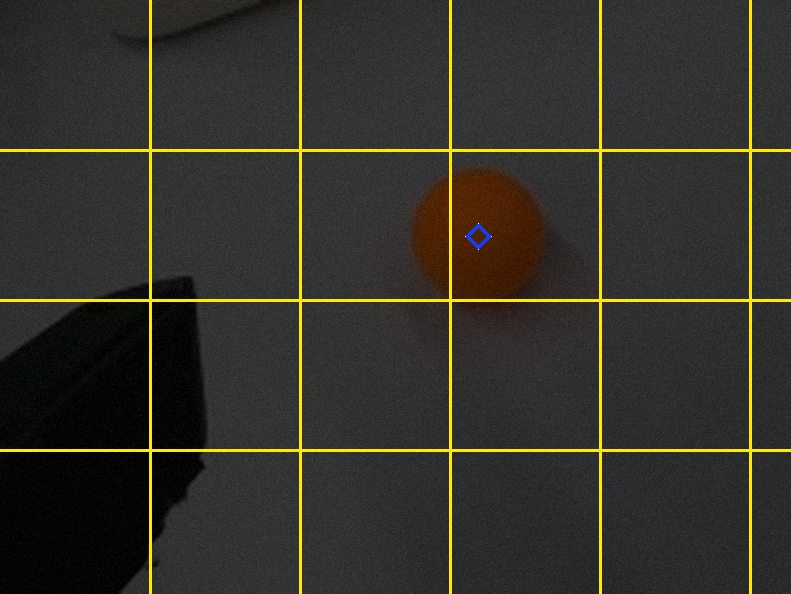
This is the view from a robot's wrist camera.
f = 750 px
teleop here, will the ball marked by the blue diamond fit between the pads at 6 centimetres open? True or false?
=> true
